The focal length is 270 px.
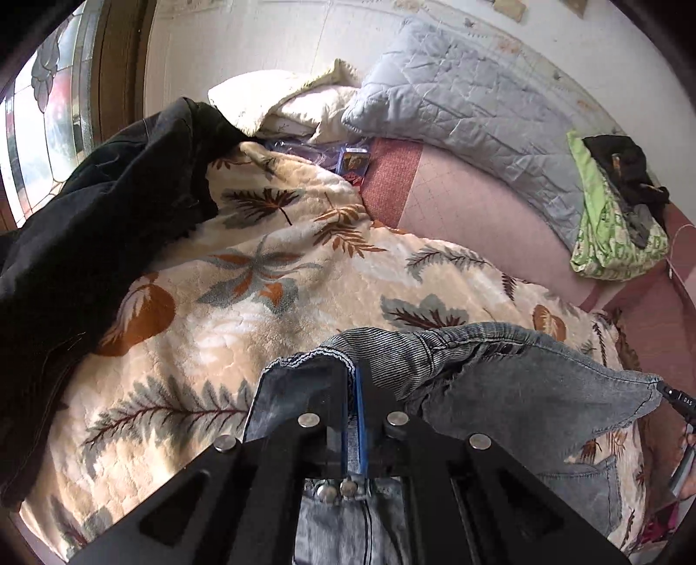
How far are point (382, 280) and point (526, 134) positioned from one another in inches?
17.74

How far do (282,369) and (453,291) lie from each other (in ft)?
1.23

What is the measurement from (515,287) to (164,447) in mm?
665

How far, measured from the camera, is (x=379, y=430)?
0.07m

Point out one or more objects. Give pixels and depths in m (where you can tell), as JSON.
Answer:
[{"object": "leaf-print fleece blanket", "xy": [261, 278], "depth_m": 0.326}, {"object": "black garment", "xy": [87, 226]}]

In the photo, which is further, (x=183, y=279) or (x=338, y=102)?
(x=338, y=102)

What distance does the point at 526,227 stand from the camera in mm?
495

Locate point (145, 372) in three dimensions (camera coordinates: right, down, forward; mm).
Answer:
(-193, 70, 195)

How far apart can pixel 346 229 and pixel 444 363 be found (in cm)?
34.7

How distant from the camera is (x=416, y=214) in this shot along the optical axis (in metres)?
0.52

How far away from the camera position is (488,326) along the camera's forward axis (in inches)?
7.46

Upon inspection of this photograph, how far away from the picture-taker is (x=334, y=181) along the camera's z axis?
0.49 m

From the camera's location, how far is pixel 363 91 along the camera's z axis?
396 millimetres

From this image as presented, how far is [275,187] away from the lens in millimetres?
445

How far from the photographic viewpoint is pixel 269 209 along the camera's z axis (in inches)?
16.17

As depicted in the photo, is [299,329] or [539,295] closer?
[299,329]

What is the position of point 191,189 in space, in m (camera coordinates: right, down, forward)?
(-0.255, -0.180, 0.358)

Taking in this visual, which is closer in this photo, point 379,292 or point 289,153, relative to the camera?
point 379,292
